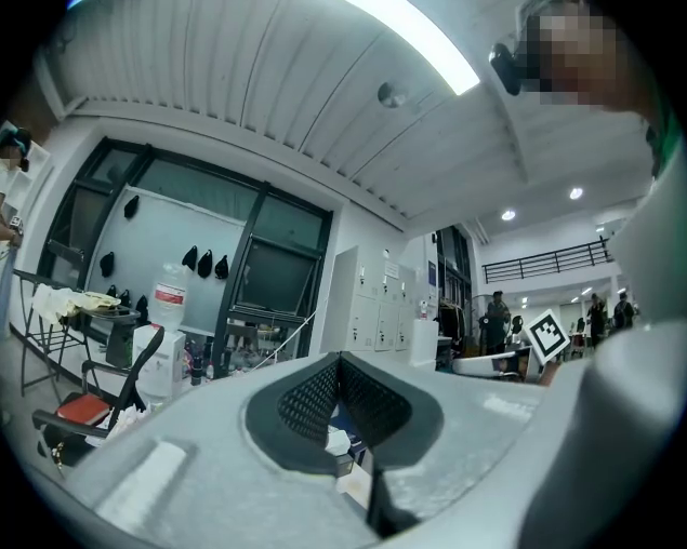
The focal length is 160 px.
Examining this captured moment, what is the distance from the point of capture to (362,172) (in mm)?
1853

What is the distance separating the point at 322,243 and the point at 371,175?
1.090 metres

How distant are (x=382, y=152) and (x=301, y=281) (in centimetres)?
179.2

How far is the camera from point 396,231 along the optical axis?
254.7 cm

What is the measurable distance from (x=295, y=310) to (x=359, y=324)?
3.345ft

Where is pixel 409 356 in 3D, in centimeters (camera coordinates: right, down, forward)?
(72.2, 89.4, 161.9)

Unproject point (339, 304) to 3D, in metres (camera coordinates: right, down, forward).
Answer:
(-0.039, 0.272, 1.475)

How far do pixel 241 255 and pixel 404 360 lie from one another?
1.998m

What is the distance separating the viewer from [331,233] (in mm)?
2075

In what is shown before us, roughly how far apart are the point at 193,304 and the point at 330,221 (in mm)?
1914

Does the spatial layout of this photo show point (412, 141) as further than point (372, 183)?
No

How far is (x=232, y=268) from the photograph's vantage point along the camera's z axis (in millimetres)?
1420

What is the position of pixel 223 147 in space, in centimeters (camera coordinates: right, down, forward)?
(-128.0, -136.4, 123.3)

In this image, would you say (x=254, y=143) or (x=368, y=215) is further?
(x=368, y=215)

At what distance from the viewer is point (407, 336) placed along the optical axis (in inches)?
64.23

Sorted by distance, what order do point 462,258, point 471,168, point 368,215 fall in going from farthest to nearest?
point 462,258, point 368,215, point 471,168

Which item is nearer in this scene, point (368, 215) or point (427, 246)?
point (368, 215)

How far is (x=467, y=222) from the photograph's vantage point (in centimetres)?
518.4

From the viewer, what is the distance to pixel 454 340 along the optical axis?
2777mm

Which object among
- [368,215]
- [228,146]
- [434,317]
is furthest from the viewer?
[434,317]

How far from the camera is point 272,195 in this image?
187.5cm

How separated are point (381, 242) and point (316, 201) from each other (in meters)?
1.068

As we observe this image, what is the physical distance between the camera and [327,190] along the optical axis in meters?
1.880
